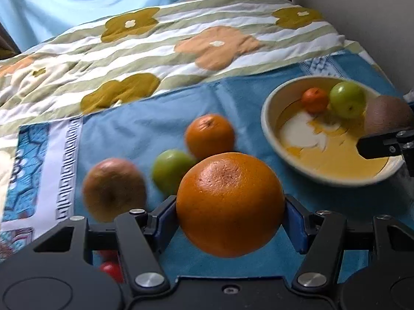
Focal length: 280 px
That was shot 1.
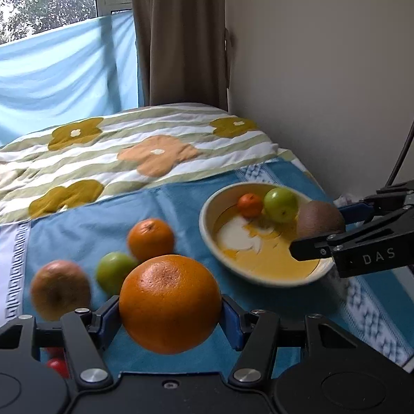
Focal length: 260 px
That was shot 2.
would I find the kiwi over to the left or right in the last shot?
right
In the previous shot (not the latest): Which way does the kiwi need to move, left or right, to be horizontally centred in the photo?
left
